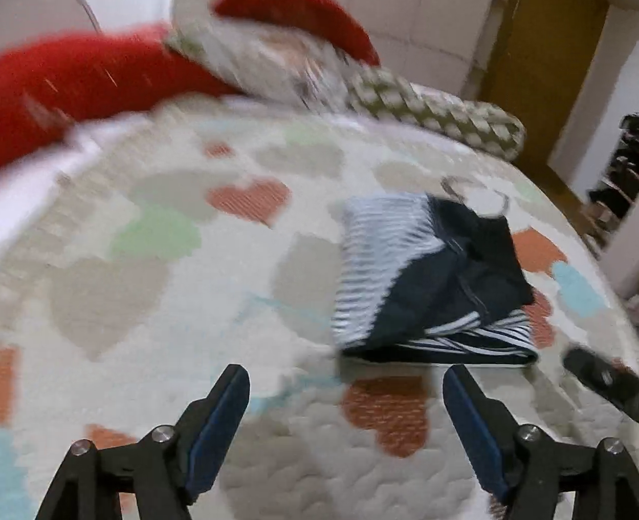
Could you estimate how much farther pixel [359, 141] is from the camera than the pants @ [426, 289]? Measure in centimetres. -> 29.6 cm
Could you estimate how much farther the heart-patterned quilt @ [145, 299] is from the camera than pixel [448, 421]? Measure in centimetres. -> 4.2 cm
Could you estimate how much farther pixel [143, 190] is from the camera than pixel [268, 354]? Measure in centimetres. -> 12.5 cm
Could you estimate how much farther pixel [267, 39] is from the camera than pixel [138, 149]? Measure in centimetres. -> 16.6 cm
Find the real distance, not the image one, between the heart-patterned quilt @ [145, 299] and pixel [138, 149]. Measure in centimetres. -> 29.7 cm
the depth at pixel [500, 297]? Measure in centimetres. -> 20.5 cm
